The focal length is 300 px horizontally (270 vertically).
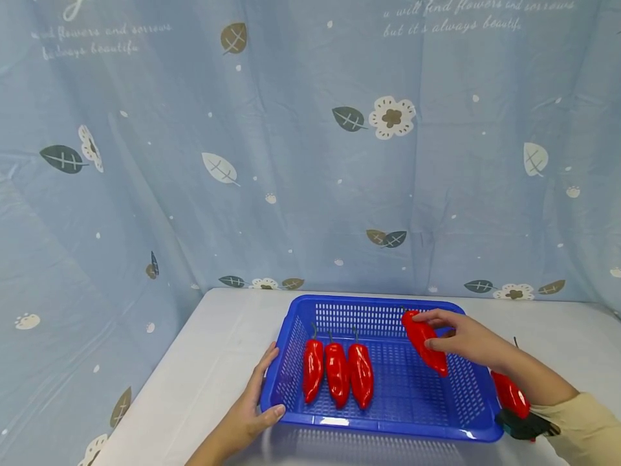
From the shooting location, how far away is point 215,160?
60.6 centimetres

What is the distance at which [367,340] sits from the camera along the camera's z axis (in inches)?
24.83

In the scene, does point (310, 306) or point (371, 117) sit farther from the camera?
point (310, 306)

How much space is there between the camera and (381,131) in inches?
20.89

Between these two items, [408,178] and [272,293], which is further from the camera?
[272,293]

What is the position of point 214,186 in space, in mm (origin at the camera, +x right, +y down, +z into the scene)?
(-200, -108, 643)

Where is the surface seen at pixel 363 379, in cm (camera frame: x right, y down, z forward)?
(9.5, 29.1, 53.2)

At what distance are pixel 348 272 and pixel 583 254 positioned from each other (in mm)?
518

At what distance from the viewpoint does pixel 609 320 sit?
576 millimetres

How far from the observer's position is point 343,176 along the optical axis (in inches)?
23.00

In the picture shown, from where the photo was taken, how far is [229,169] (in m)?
0.612

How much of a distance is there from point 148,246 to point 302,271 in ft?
1.126

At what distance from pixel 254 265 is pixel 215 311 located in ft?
0.514

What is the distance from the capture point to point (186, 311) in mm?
760

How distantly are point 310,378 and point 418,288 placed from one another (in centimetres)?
35.9

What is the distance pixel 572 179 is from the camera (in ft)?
1.794

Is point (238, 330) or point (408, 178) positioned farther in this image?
point (238, 330)

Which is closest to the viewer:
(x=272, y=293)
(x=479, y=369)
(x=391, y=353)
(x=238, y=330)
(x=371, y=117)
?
(x=479, y=369)

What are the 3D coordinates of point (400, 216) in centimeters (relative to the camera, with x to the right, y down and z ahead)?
(19.1, -4.0, 62.2)

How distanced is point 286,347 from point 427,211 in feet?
1.307

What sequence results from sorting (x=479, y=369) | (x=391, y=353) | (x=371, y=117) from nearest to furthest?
(x=479, y=369)
(x=371, y=117)
(x=391, y=353)

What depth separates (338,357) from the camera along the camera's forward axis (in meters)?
0.571

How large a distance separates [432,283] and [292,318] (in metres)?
0.363
